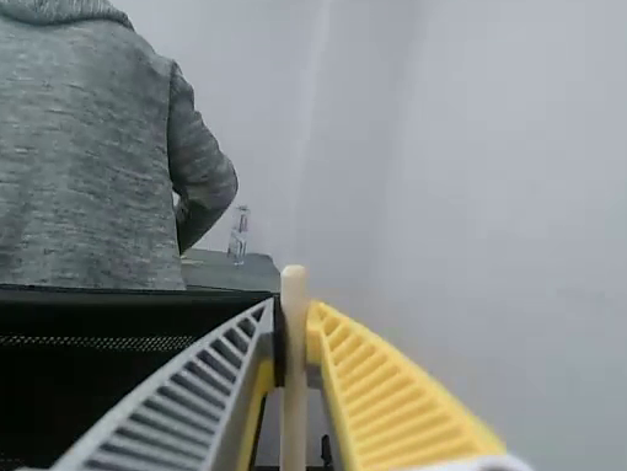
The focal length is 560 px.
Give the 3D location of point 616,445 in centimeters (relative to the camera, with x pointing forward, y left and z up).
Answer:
(81.1, -43.3, -30.0)

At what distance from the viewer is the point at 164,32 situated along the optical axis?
173.7 centimetres

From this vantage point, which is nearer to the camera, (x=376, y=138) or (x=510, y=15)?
(x=510, y=15)

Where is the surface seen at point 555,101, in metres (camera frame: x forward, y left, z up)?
(0.990, -0.432, 0.239)

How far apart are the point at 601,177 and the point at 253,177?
1158 millimetres

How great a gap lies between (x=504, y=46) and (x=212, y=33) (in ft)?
3.233

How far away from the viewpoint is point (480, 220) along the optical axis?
1.150 metres

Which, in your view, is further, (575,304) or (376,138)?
(376,138)

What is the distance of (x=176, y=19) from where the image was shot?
1.739m

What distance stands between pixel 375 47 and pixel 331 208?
505mm

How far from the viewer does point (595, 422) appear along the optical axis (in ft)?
2.783

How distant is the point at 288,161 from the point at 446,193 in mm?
701

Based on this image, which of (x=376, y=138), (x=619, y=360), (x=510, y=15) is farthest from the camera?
(x=376, y=138)

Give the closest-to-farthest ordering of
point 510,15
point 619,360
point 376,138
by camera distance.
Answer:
point 619,360, point 510,15, point 376,138

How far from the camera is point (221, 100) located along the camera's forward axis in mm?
1792

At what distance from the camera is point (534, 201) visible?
101.0 cm

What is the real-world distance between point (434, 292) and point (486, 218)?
0.775ft

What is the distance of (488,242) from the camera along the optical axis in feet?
3.666

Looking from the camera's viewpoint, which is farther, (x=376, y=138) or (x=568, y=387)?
(x=376, y=138)

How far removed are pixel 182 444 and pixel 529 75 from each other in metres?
1.121

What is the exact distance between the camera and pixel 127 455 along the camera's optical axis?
8.3cm

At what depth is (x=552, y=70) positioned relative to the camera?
3.302ft

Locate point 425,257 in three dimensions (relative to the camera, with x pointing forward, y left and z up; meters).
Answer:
(1.334, -0.268, -0.053)
